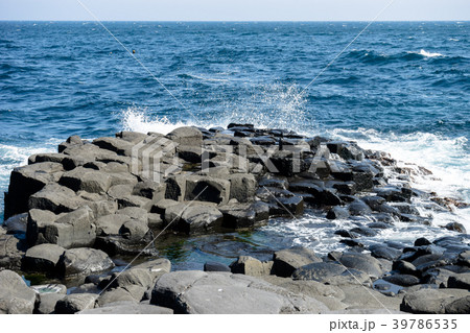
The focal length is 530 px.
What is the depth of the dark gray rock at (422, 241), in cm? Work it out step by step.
Edges: (414, 245), (431, 242)
True span ≈ 31.3 cm
Apparent span = √((431 - 414)² + (245 - 242)²) = 17 px
Distance from the camera = focal length · true span / apparent span = 530 · 31.3 / 17 = 975.8 cm
